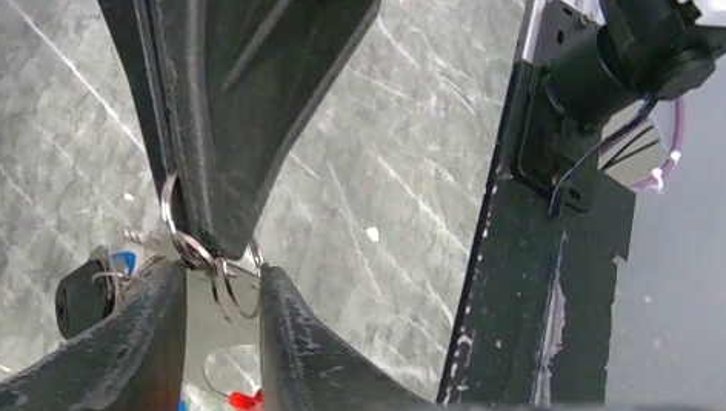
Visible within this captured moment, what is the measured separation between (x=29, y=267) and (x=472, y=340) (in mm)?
281

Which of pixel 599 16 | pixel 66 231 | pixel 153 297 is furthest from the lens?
pixel 599 16

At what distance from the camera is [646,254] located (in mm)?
560

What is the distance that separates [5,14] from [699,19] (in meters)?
0.423

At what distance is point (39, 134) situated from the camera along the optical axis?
36.0cm

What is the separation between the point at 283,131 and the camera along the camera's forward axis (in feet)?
0.513

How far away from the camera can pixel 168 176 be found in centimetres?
13.7

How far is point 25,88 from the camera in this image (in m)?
0.366

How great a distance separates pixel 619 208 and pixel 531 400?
18.9 centimetres

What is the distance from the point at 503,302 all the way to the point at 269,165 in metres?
0.352

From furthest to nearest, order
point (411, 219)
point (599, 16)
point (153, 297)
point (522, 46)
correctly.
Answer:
point (599, 16) > point (522, 46) > point (411, 219) > point (153, 297)

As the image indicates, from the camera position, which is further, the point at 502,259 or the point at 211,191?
the point at 502,259

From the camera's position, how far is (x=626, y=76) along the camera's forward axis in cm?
50.6

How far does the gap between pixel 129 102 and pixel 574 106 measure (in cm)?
34.2

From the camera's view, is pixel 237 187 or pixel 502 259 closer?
pixel 237 187

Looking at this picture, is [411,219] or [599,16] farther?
[599,16]

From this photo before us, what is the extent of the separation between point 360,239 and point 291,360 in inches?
13.79

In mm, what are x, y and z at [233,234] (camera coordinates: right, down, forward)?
(-28, 6, 141)

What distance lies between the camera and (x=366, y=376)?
0.087m

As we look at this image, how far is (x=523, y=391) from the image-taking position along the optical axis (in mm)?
455

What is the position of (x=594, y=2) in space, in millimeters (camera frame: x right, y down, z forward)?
(213, -190, 662)

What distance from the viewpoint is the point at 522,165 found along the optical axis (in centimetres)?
52.2

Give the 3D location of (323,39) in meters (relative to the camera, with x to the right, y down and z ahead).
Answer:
(-0.010, -0.042, 0.167)
